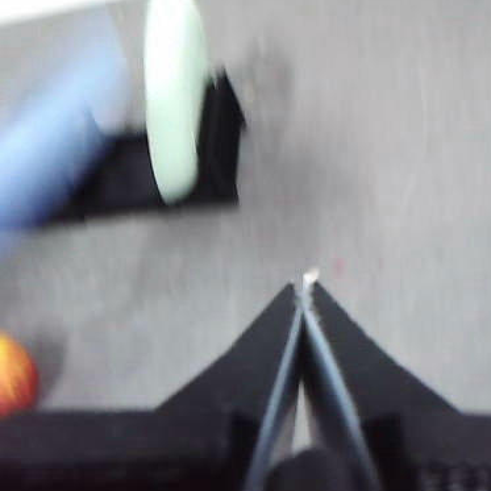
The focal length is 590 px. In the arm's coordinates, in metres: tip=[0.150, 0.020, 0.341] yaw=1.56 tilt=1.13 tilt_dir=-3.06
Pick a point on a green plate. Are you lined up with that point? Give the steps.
Green plate: at (174, 91)
Where the gripper would land if it went straight down: below the picture
Gap right in the picture ≈ -0.135 m
Gap up in the picture ≈ 0.302 m
Picture right, in the arm's axes = (cos(yaw), sin(yaw)) = (cos(1.56), sin(1.56)) = (0.011, 1.000)
Picture up, in the arm's axes = (-sin(yaw), cos(yaw)) = (-1.000, 0.011)
Move = gap right × picture right + gap up × picture up = -0.135 × (0.011, 1.000) + 0.302 × (-1.000, 0.011) = (-0.303, -0.132) m
Goal = tip + move = (0.150, 0.020) + (-0.303, -0.132) = (-0.153, -0.112) m
Length of the move = √((-0.303)² + (-0.132)²) = 0.331 m
Lined up (within 0.02 m)? 0.331 ≥ 0.02, so no
